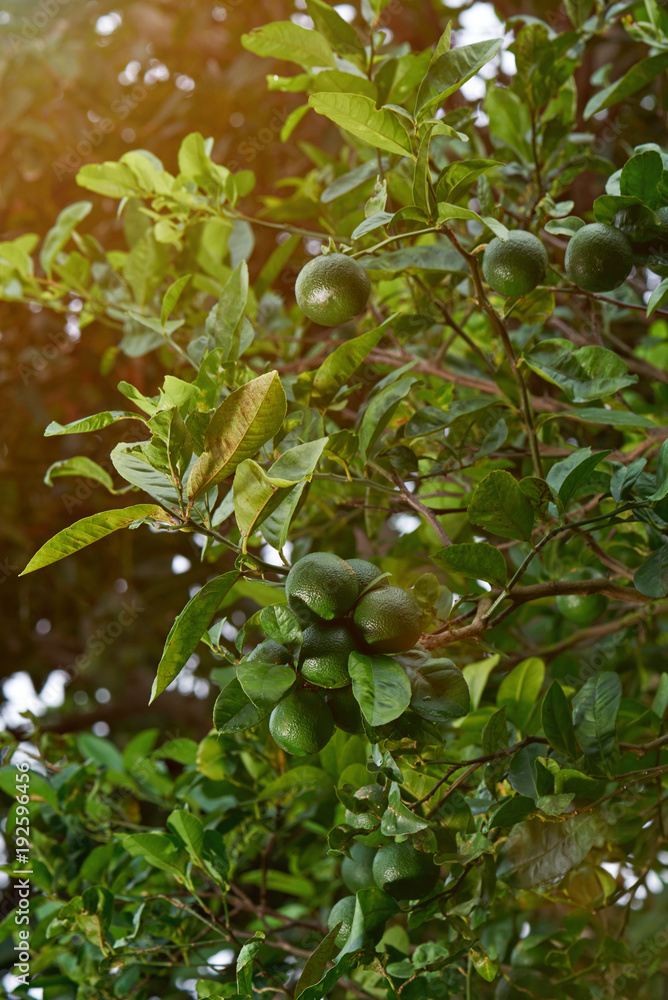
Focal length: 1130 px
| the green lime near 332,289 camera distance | 73.6 centimeters. |
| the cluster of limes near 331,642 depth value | 67.1 centimeters. |
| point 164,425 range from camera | 67.8 centimeters. |
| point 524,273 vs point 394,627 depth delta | 10.3 centimeters. |
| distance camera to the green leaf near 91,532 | 68.6 centimeters. |
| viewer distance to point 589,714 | 80.4 centimeters. |
